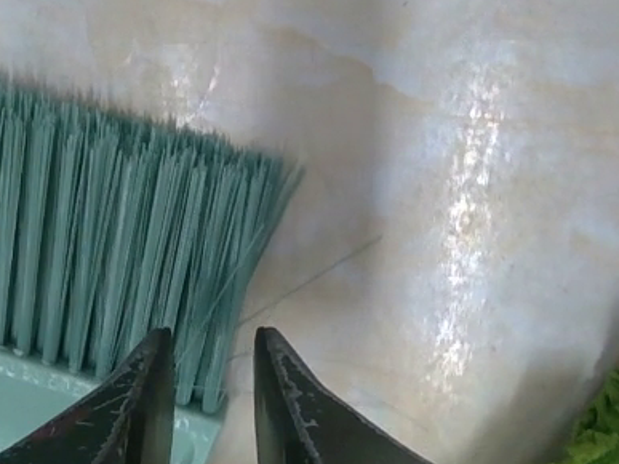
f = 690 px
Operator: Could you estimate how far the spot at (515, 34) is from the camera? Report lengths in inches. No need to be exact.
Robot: Close to 6 in.
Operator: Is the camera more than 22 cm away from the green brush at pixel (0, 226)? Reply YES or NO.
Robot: NO
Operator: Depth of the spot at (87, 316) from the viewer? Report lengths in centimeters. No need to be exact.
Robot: About 16 cm.
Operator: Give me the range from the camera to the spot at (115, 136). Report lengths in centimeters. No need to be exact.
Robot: Roughly 15 cm from the viewpoint.
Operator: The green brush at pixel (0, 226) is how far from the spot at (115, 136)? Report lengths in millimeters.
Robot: My estimate is 37 mm.
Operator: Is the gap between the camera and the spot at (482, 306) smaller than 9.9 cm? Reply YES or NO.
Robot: NO
